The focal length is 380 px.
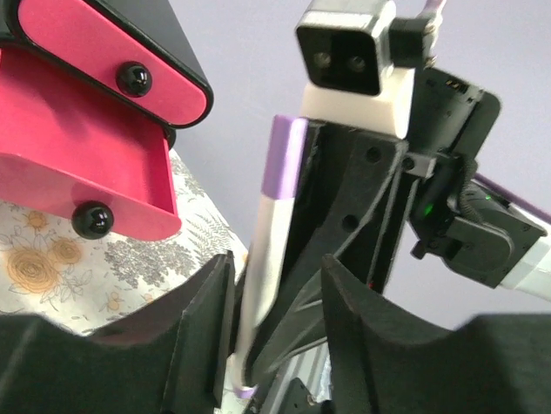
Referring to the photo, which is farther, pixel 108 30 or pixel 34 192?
pixel 108 30

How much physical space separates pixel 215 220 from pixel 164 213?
0.979ft

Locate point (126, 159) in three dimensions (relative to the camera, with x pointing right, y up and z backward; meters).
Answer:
(-0.156, 0.049, -0.394)

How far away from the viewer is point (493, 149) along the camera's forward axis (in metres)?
0.60

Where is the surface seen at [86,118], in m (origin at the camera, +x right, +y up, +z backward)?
(-0.187, 0.087, -0.372)

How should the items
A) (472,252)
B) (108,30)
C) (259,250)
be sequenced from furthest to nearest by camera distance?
(108,30) > (472,252) > (259,250)

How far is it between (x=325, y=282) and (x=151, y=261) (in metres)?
0.36

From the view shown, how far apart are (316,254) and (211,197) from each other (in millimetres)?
601

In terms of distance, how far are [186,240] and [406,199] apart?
1.282 ft

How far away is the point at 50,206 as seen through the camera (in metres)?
0.28

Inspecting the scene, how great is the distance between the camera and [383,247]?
202mm

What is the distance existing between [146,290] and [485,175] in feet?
1.81

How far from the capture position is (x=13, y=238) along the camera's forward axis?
1.044 feet

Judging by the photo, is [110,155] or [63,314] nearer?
[63,314]

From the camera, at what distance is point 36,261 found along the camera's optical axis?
323mm

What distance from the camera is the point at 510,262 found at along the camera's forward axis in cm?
27.2

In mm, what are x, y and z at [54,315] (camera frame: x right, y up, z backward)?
(-181, -89, -306)

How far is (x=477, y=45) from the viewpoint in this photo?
0.58 metres

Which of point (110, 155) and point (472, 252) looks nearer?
point (472, 252)

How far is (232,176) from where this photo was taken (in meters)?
0.73

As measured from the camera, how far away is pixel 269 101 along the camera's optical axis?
689 millimetres

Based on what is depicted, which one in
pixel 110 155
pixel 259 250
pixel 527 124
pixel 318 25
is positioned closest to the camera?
pixel 259 250

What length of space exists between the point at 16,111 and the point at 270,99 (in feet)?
1.47
